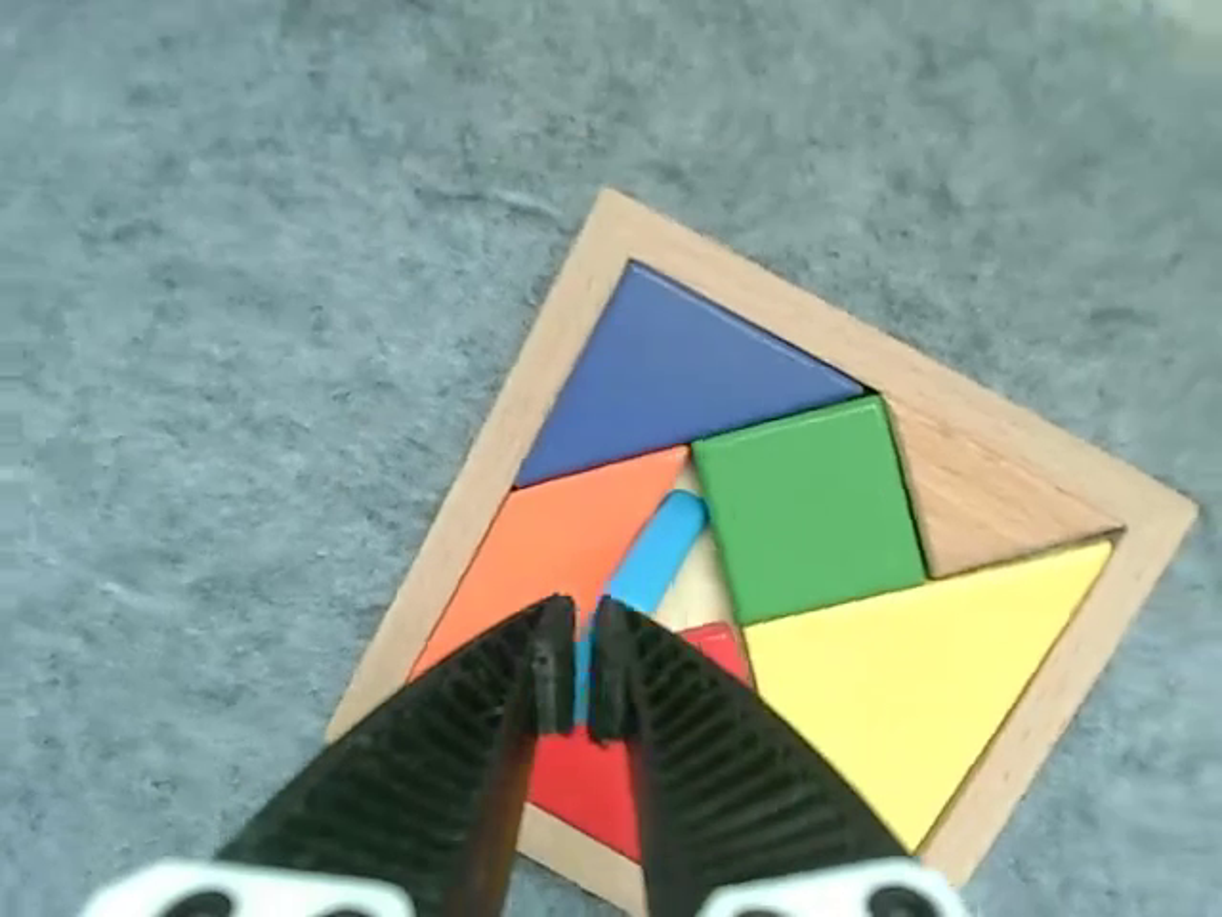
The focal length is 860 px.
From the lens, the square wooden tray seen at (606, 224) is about 16 cm away.
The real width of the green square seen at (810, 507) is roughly 4 cm.
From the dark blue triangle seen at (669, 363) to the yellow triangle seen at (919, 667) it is 7 cm.
